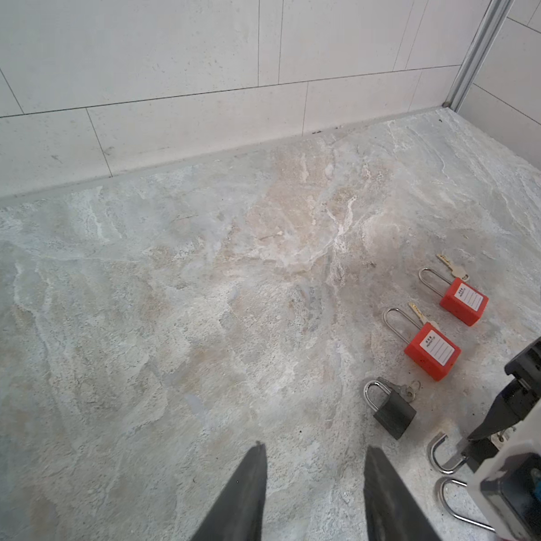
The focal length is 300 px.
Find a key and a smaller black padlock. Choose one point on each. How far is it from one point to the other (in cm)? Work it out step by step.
Key: at (457, 271), depth ≈ 41.9 cm
Smaller black padlock: at (394, 414), depth ≈ 28.0 cm
Difference in the image plane ≈ 18.0 cm
Depth difference = 41.9 - 28.0 = 13.9 cm
Distance = √(difference in the image plane² + depth difference²) = √(18.0² + 13.9²) = 22.7 cm
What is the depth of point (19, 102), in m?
0.329
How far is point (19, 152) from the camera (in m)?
0.357
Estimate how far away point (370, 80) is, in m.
0.596
